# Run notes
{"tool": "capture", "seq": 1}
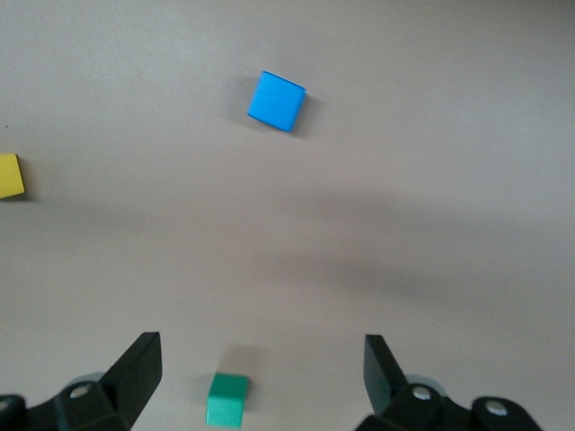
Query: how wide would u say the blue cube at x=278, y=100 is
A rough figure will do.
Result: 5 cm
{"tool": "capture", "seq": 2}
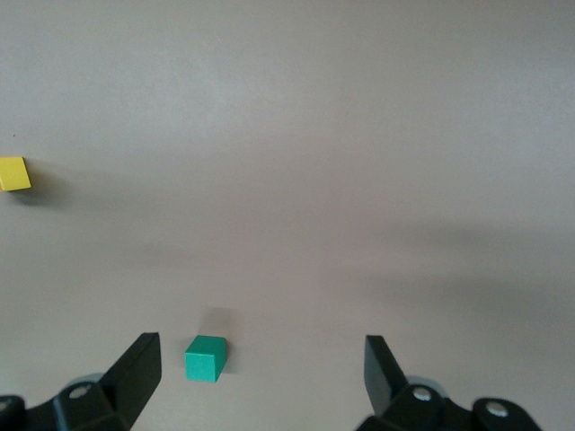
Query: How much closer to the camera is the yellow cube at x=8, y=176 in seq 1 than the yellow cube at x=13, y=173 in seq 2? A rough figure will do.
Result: 11 cm
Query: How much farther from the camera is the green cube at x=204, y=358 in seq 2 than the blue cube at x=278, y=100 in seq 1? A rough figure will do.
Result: 16 cm
